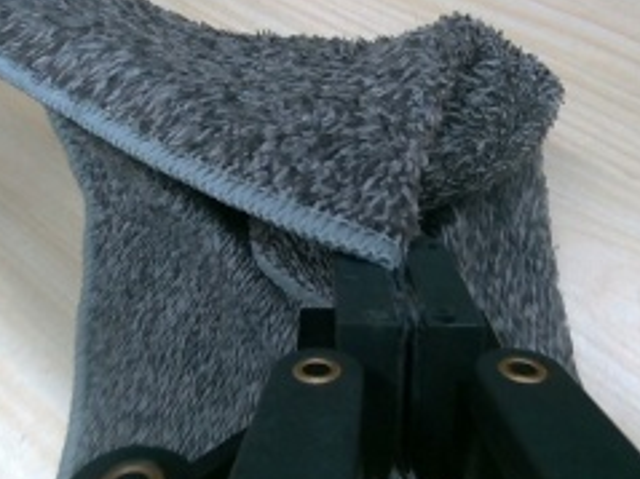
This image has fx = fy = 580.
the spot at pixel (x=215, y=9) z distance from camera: 27.7 cm
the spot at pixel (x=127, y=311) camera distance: 20.1 cm
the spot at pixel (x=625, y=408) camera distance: 18.3 cm
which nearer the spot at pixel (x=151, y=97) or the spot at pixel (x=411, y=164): the spot at pixel (x=411, y=164)
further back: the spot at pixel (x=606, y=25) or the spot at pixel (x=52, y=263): the spot at pixel (x=606, y=25)
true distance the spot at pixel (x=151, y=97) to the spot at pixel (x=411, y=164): 6.9 cm
